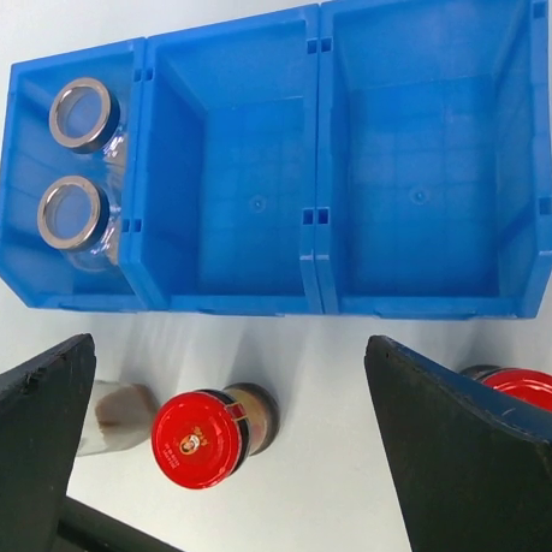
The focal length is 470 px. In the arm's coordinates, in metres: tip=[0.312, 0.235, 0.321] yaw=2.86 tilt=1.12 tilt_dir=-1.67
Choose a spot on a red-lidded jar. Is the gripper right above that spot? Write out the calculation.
Red-lidded jar: at (535, 387)
Where the gripper would land: (348, 371)
Gap right in the image ≈ 0.120 m
Gap up in the image ≈ -0.014 m
Image right, in the arm's axes = (cos(yaw), sin(yaw)) = (cos(2.86), sin(2.86)) = (-0.961, 0.278)
Image up, in the arm's axes = (-sin(yaw), cos(yaw)) = (-0.278, -0.961)
Move = gap right × image right + gap up × image up = 0.120 × (-0.961, 0.278) + (-0.014) × (-0.278, -0.961) = (-0.111, 0.047) m
New position = tip + move = (0.312, 0.235) + (-0.111, 0.047) = (0.201, 0.282) m
Length of the move = √((-0.111)² + 0.047²) = 0.121 m
Lined up (within 0.02 m)? 0.121 ≥ 0.02, so no
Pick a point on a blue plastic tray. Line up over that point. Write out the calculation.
Blue plastic tray: at (437, 177)
Where the gripper would land: (348, 371)
Gap right in the image ≈ 0.089 m
Gap up in the image ≈ 0.170 m
Image right, in the arm's axes = (cos(yaw), sin(yaw)) = (cos(2.86), sin(2.86)) = (-0.961, 0.278)
Image up, in the arm's axes = (-sin(yaw), cos(yaw)) = (-0.278, -0.961)
Move = gap right × image right + gap up × image up = 0.089 × (-0.961, 0.278) + 0.170 × (-0.278, -0.961) = (-0.133, -0.139) m
New position = tip + move = (0.312, 0.235) + (-0.133, -0.139) = (0.179, 0.096) m
Length of the move = √((-0.133)² + (-0.139)²) = 0.192 m
Lined up before moving (within 0.02 m)? 0.192 ≥ 0.02, so no
